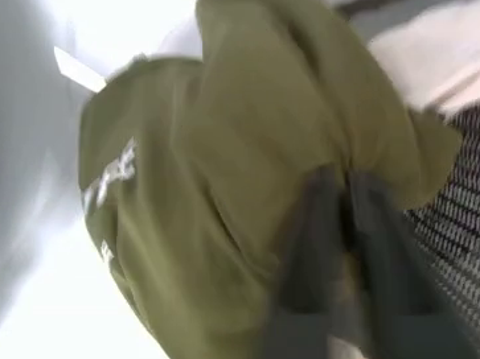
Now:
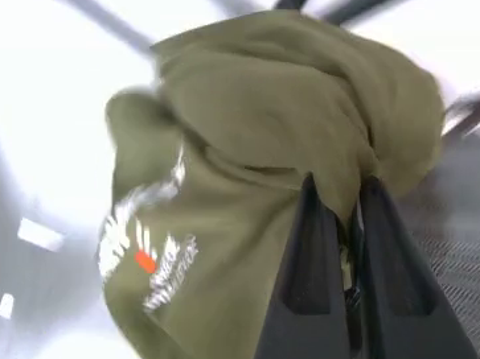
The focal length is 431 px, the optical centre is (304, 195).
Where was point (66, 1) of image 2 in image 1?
out of view
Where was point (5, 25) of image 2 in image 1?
out of view
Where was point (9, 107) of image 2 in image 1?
out of view
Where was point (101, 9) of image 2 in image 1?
out of view
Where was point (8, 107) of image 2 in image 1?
out of view
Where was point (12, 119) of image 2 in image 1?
out of view
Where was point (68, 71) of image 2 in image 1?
out of view
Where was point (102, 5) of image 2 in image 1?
out of view
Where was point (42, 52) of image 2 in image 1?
out of view
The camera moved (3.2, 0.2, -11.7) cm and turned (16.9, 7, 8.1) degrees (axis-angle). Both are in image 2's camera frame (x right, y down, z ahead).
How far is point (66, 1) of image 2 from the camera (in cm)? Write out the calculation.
Match in image 1: out of view, so can't triangulate
Depth ≈ 56.6 cm
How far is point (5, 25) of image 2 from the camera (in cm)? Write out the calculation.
Match in image 1: out of view, so can't triangulate
Depth ≈ 54.2 cm
